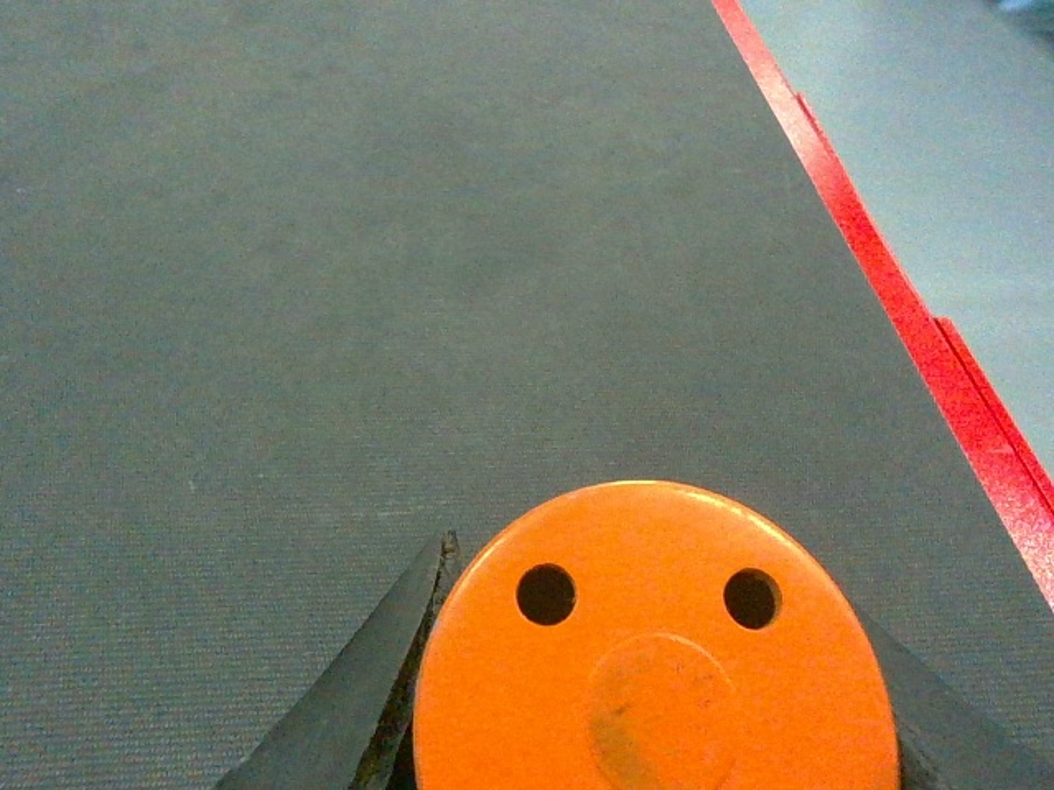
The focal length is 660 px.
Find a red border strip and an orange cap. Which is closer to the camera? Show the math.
Red border strip: at (1012, 476), depth ≈ 30.6 cm
Orange cap: at (643, 637), depth ≈ 6.5 cm
Comparison: 6.5 < 30.6
Closer: orange cap
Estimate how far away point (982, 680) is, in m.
0.24
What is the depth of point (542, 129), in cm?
48.8
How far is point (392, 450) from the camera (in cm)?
29.2
